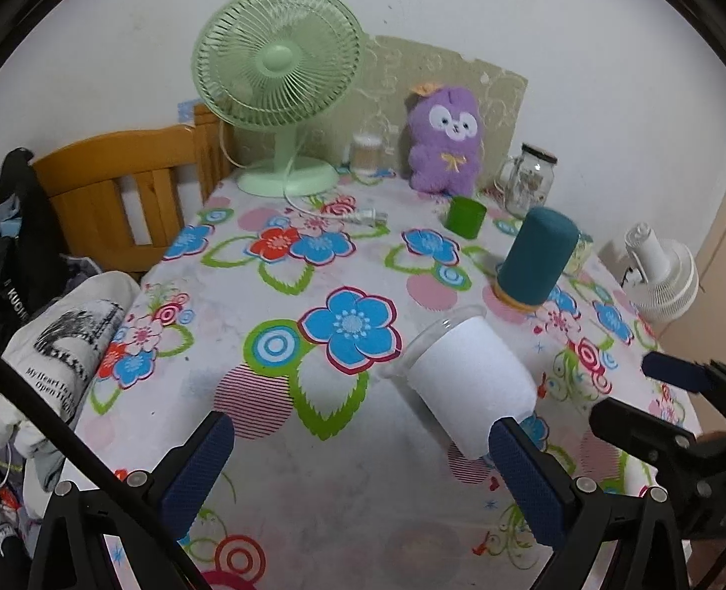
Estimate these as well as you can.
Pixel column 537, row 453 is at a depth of 76 mm.
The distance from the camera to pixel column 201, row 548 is 110 mm.
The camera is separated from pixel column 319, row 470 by 163 mm.
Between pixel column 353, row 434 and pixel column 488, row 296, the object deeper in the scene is pixel column 488, row 296.
